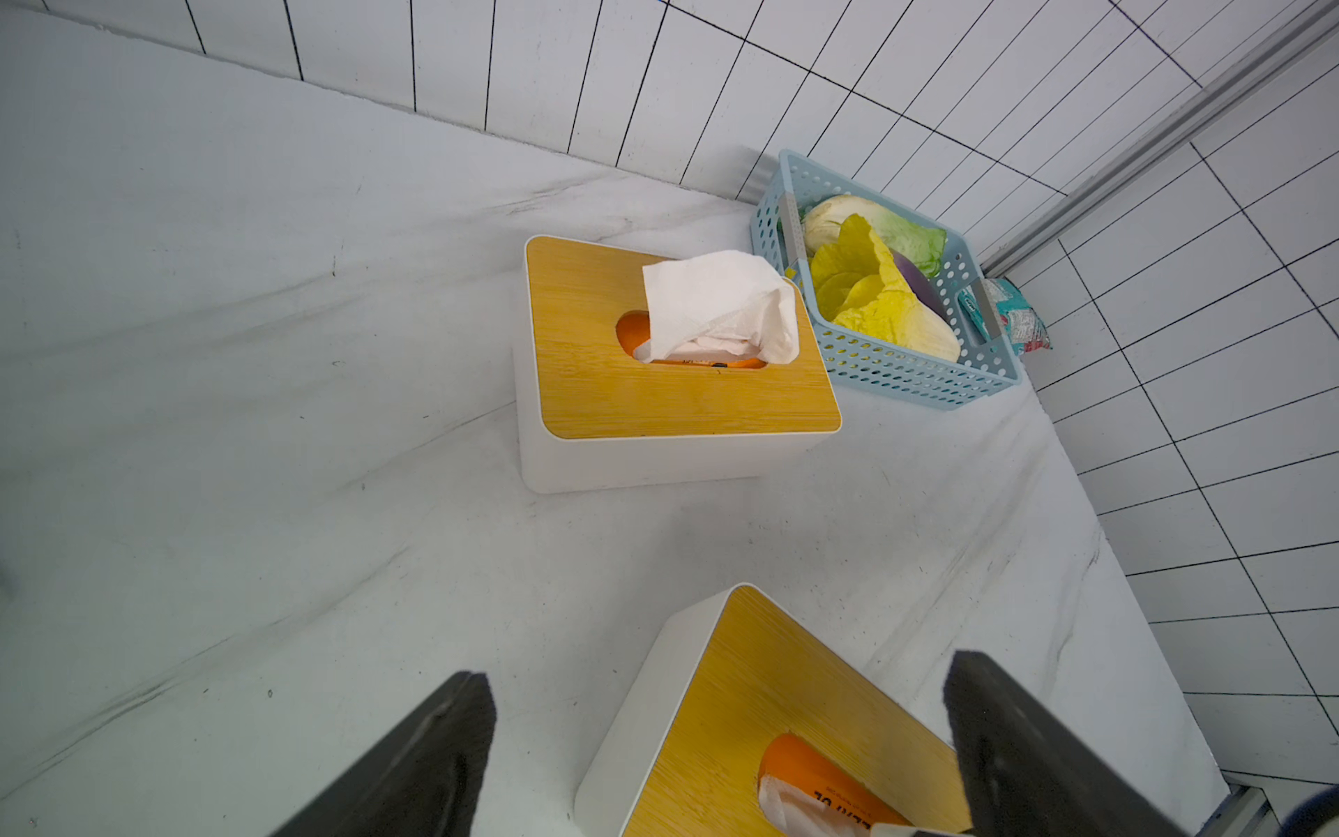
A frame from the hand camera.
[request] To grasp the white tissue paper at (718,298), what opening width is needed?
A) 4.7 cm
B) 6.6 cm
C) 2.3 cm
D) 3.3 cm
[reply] B
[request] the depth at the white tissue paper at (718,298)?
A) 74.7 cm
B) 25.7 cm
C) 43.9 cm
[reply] B
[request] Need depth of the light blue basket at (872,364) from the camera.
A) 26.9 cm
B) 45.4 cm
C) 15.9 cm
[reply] B
